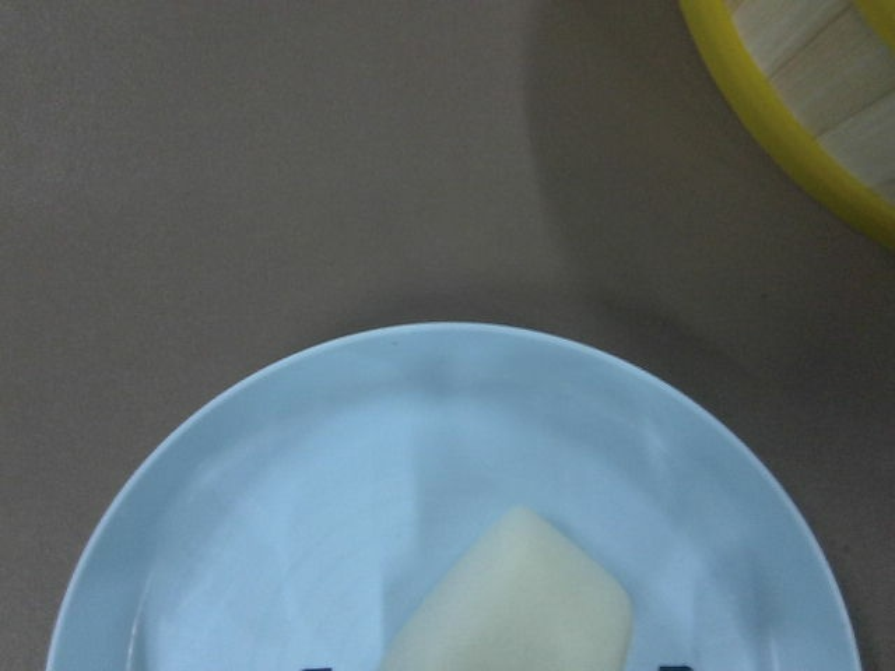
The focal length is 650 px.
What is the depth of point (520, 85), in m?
0.171
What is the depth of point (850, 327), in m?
0.167
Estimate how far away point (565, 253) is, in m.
0.169
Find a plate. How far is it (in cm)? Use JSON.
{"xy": [281, 534], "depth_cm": 16.0}
